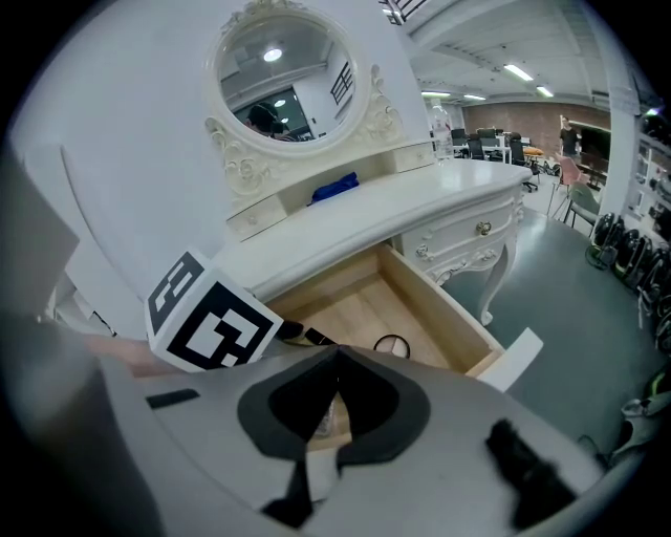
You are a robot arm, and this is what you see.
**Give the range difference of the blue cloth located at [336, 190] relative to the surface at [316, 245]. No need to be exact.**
The depth offset of the blue cloth located at [336, 190] relative to the surface at [316, 245] is 251 millimeters.

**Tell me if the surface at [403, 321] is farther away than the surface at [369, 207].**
nope

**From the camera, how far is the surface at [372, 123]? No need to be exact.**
Relative to the camera, the surface at [372, 123] sits at a depth of 440 millimeters.

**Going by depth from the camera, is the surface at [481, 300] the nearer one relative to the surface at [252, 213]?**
nope

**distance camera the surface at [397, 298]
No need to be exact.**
The surface at [397, 298] sits 271 millimeters from the camera.

